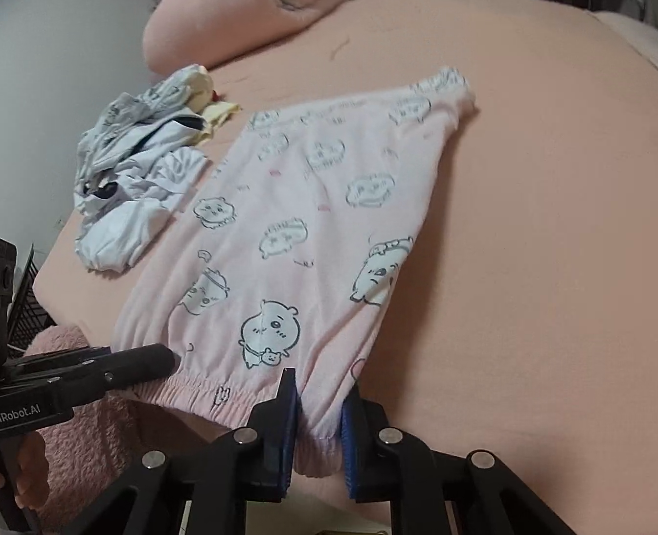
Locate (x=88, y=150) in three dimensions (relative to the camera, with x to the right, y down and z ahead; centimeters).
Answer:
(-45.3, -23.6, 40.8)

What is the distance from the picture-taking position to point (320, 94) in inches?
15.06

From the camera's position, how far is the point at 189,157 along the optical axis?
387 mm

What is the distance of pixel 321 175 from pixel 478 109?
0.191 metres

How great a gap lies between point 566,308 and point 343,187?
0.625ft

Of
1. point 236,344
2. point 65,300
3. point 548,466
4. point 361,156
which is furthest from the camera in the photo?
point 65,300

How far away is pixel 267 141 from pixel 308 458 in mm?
325

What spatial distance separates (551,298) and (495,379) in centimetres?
6.7

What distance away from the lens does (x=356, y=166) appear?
0.830 feet

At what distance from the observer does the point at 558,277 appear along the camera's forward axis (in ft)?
0.530

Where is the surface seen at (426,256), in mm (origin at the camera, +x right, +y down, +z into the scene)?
(69, -9, 205)

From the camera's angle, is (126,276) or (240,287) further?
(126,276)

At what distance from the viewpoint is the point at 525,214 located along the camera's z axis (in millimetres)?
193

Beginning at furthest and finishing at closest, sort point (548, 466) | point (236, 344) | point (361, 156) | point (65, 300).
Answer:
point (65, 300) > point (361, 156) > point (236, 344) > point (548, 466)

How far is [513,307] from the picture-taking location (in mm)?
166

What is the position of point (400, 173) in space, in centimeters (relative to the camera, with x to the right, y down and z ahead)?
(5.7, -7.6, 22.9)

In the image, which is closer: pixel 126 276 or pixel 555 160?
pixel 555 160

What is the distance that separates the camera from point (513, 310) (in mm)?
165

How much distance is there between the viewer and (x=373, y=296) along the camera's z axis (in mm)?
153

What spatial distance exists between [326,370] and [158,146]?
1.511 feet

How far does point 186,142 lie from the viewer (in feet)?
1.406

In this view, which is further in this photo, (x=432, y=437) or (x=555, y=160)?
(x=555, y=160)

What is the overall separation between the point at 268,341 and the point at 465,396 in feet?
0.409
